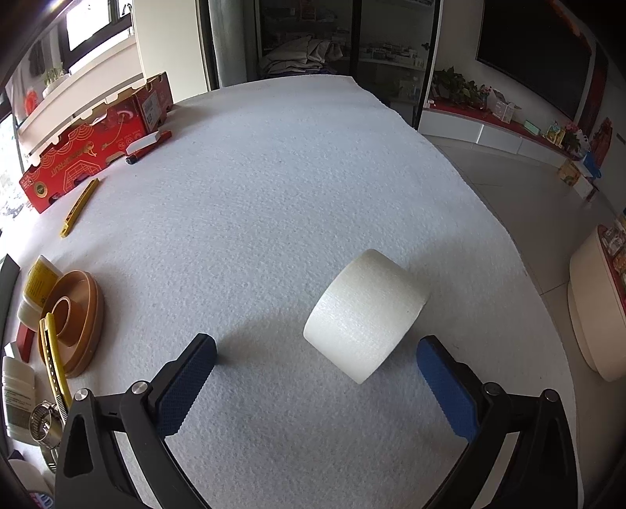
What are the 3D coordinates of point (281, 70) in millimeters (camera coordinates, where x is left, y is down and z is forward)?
(139, -791, 721)

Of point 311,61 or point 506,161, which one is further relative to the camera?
point 506,161

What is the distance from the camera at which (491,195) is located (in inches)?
41.29

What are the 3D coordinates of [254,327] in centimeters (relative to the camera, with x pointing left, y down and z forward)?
(3.2, 3.1, 11.8)

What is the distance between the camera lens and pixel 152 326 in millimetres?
115

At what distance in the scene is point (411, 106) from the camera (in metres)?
1.147

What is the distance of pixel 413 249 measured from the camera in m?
0.147

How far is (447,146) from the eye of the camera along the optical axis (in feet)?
4.339

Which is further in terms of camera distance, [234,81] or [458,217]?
[234,81]

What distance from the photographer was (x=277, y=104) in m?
0.297

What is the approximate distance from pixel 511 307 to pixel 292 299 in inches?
5.74

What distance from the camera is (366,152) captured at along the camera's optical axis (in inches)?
8.42

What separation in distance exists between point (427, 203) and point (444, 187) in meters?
0.037

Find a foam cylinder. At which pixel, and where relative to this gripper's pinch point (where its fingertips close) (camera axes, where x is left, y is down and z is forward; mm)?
(365,314), offset (-15, -21, -53)

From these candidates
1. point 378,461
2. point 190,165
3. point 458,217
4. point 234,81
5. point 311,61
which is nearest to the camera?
point 378,461

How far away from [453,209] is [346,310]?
0.152 meters

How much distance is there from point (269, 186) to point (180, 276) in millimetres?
97

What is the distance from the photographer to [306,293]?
13.0 centimetres
